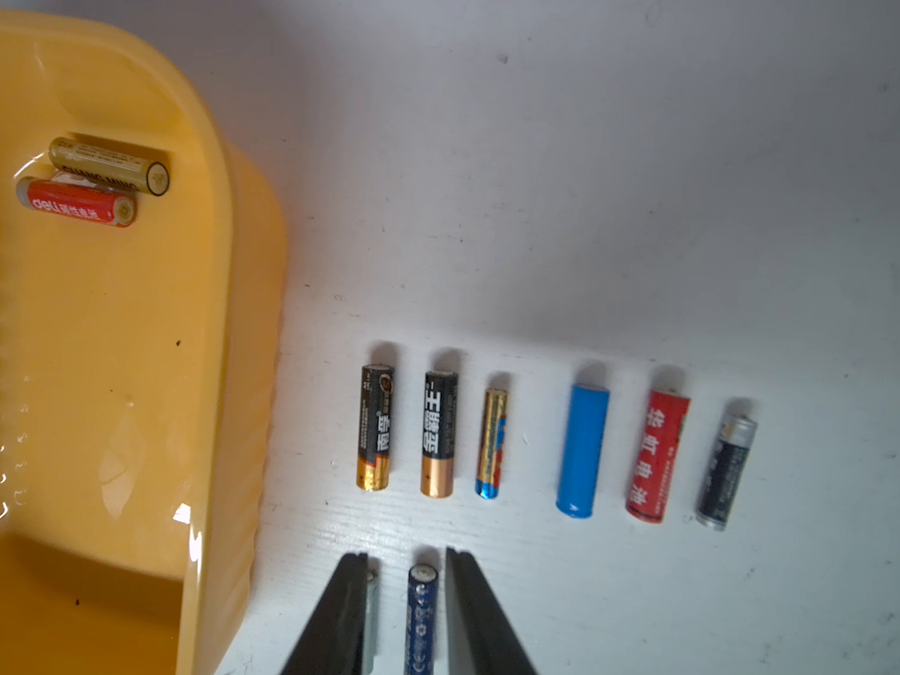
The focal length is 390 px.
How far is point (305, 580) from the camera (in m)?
0.186
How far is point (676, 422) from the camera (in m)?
0.146
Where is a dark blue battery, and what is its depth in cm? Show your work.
Pixel: (589, 396)
Edge pixels: (572, 517), (591, 386)
Apparent size = √((591 - 572)² + (517 - 386)²) = 132 px
True size ≈ 4.9 cm
Depth = focal length × true size / apparent size = 390 × 4.9 / 132 = 14.5 cm
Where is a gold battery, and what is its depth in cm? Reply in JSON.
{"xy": [125, 171], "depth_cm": 16.3}
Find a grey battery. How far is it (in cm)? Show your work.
Pixel: (738, 428)
Edge pixels: (707, 526), (742, 415)
Apparent size = √((742 - 707)² + (526 - 415)²) = 116 px
True size ≈ 4.2 cm
Depth = focal length × true size / apparent size = 390 × 4.2 / 116 = 14.1 cm
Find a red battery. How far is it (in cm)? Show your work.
Pixel: (667, 408)
Edge pixels: (642, 519), (671, 393)
Apparent size = √((671 - 642)² + (519 - 393)²) = 129 px
True size ≈ 4.7 cm
Depth = focal length × true size / apparent size = 390 × 4.7 / 129 = 14.2 cm
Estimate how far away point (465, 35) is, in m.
0.155
